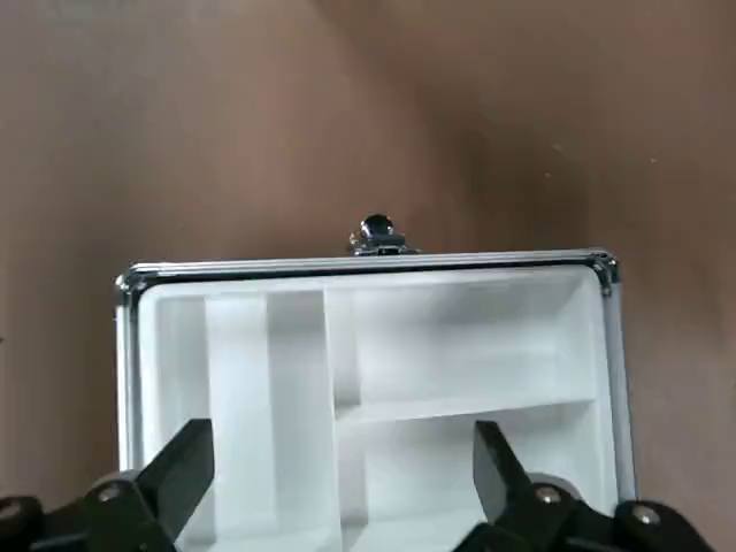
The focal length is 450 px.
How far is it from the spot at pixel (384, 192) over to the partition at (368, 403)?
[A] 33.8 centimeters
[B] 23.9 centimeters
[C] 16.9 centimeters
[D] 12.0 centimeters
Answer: C
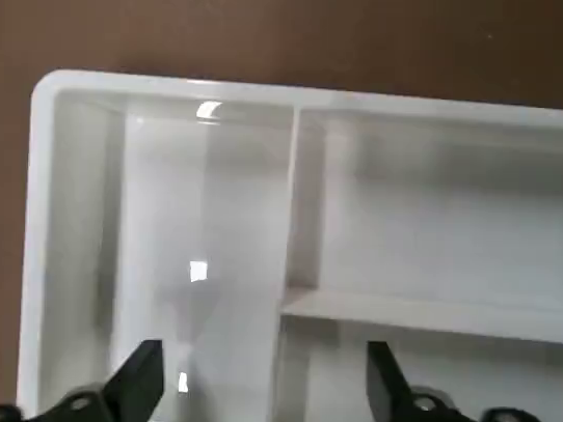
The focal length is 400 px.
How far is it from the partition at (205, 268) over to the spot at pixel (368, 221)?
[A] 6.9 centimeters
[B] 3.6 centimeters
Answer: A
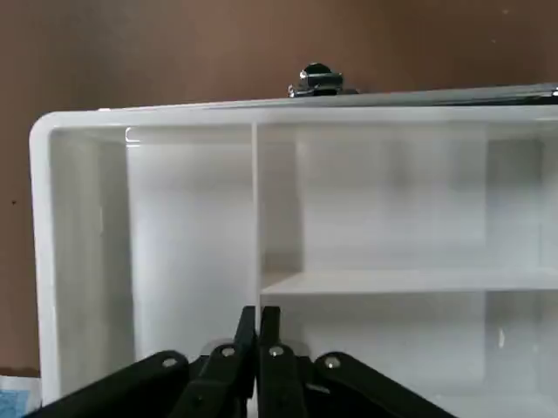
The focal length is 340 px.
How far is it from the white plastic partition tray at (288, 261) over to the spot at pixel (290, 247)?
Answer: 0.7 centimeters
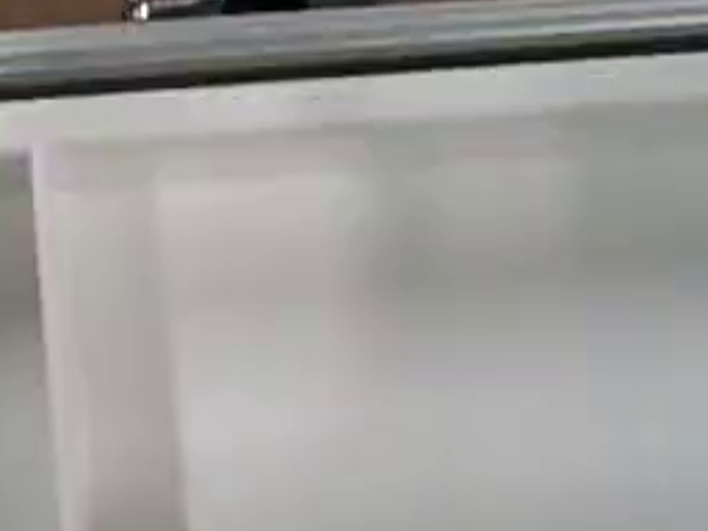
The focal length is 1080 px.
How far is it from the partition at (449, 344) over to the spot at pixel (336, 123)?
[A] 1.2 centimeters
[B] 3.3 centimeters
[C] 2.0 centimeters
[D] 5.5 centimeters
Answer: D
